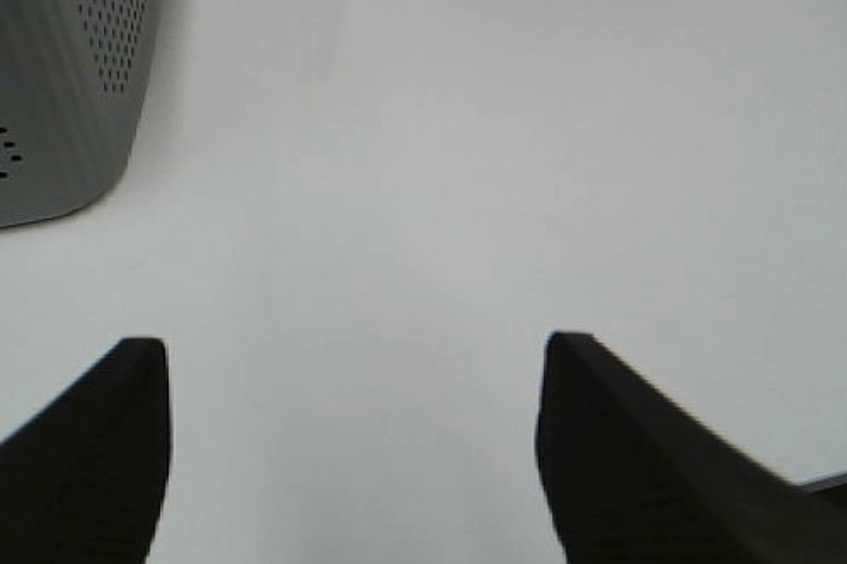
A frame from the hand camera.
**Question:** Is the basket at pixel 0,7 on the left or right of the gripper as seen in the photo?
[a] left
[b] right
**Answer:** a

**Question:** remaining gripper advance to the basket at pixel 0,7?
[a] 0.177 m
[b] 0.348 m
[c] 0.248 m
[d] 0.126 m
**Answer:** c

